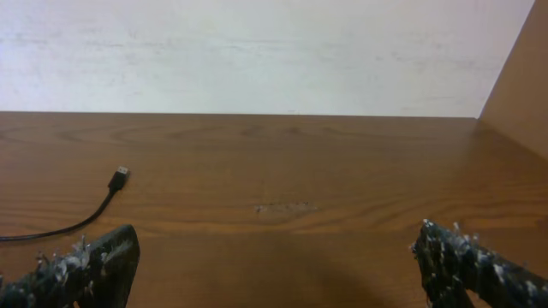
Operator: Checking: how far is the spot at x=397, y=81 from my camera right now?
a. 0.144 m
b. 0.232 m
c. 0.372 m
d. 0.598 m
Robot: d
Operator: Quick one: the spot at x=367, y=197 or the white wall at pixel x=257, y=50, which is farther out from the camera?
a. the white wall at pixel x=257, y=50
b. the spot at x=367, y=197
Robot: a
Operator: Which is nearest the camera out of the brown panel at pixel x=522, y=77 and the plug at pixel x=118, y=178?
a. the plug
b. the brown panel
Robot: a
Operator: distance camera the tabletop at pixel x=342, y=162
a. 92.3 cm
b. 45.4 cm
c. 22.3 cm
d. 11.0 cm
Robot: b
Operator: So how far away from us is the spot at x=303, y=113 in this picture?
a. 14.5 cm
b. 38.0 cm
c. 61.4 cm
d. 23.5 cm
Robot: c
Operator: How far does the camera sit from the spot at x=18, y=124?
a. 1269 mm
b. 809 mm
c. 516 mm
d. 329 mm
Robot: c
